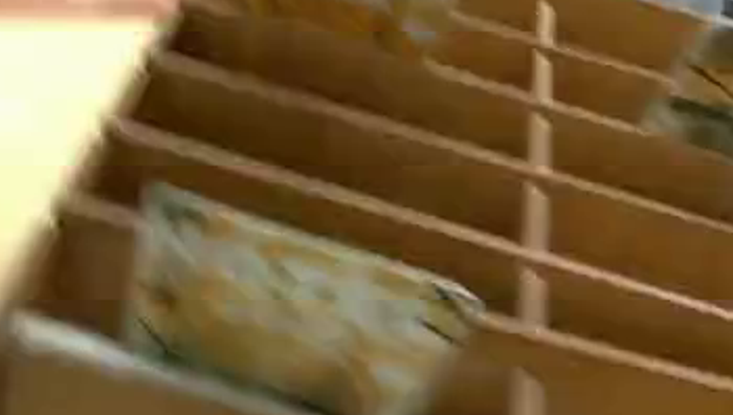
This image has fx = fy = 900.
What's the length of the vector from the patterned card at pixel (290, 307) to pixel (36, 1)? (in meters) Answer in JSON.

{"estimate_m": 0.428}

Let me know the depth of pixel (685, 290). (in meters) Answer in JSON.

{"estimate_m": 0.220}

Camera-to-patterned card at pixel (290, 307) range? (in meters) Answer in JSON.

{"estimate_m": 0.153}

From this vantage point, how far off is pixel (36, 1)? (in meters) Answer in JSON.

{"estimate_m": 0.514}

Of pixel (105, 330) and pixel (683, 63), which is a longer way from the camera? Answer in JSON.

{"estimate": "pixel (683, 63)"}

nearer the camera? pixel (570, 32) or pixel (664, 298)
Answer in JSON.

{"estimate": "pixel (664, 298)"}

